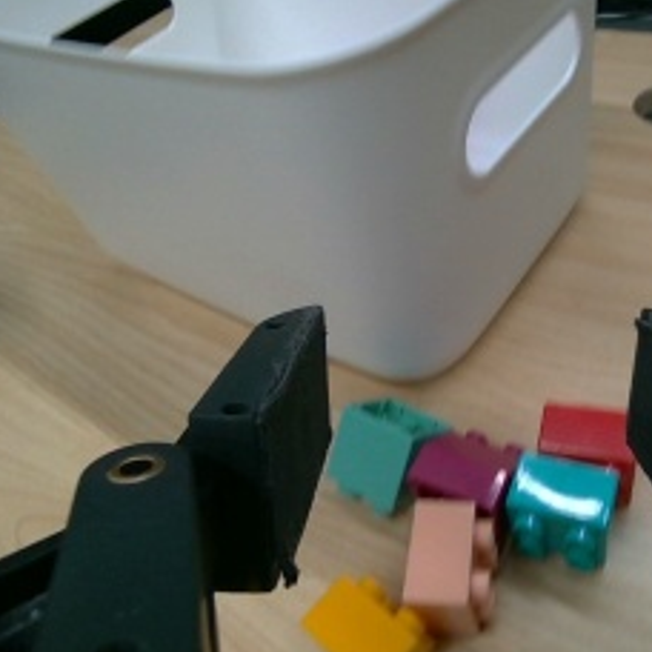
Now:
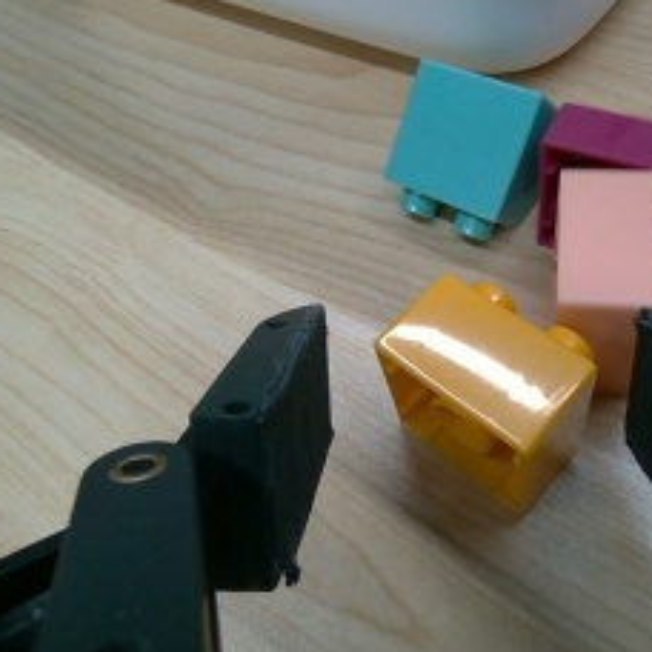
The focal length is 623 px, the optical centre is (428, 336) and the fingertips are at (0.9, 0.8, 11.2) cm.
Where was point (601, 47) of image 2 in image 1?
[485, 349]
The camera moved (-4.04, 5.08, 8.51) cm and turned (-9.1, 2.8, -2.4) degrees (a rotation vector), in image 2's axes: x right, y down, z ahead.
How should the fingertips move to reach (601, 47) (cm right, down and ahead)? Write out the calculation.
In image 1: (485, 349)
Lens distortion: small
With the camera's turn undone = (485, 349) rotated by (9.1, -2.8, 2.4) degrees = (456, 251)
Disparity in y = 251 - 47 = 204 px
Pixels from centre = 251 - 336 = -85 px
Depth = (focal length * move down - pixels from centre * move ahead) / disparity = (623 * 5.08 - (-85) * 8.51) / 204 = (3164.84 - (-723.35)) / 204 = 3888.19 / 204 = 19.1 cm
Right of the camera = (x - centre x) * depth / focal length = (601 - 428) * 19.1 / 623 = 5.3 cm
Down from the camera = (y - centre y) * depth / focal length = (47 - 336) * 19.1 / 623 = -8.9 cm
Offset = (right, down, depth) - fingertips = (5.3, -8.9, 19.1) - (0.9, 0.8, 11.2) = (4.4, -9.7, 7.9) cm
Would the fingertips close on that exact spot? no
